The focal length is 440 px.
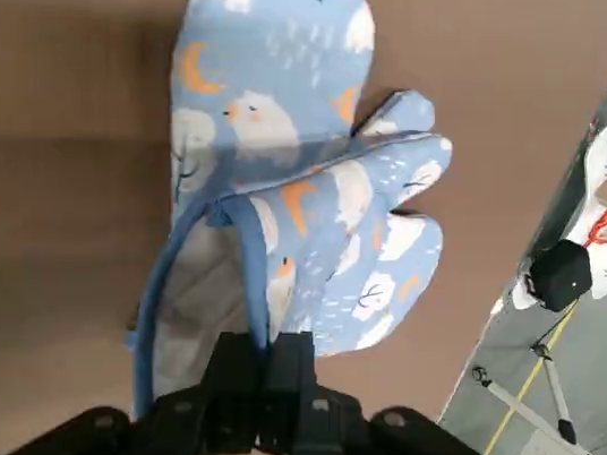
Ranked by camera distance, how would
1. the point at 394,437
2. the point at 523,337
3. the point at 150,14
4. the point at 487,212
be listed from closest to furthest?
the point at 394,437
the point at 150,14
the point at 487,212
the point at 523,337

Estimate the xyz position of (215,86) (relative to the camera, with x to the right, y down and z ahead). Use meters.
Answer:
(-0.043, -0.068, 0.209)

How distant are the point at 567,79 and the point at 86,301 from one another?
0.39 m

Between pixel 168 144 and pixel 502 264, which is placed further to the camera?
pixel 502 264

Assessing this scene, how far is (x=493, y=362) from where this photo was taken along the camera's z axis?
2262 millimetres

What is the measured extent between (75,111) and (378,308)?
0.24m

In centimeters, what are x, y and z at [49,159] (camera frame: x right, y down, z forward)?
(-12.6, -3.4, 21.2)

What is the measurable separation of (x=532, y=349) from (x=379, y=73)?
2.54 metres

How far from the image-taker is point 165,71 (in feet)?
0.71

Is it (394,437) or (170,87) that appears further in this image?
(170,87)

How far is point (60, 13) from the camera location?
18.5 cm

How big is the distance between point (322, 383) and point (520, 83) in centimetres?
30.1

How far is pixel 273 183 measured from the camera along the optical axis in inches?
10.09

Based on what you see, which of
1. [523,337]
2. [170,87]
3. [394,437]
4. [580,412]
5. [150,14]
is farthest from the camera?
[580,412]

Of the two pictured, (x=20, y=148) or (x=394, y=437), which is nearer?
(x=394, y=437)

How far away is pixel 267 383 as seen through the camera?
0.12 meters

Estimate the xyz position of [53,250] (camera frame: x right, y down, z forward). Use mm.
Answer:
(-137, 13, 236)

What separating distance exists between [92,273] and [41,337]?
0.05 m

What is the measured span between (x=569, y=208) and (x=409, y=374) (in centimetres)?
165.5

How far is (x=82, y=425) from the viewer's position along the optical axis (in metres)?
0.09

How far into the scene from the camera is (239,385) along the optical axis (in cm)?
11.3

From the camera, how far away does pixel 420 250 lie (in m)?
0.33

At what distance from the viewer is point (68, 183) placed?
0.729 ft
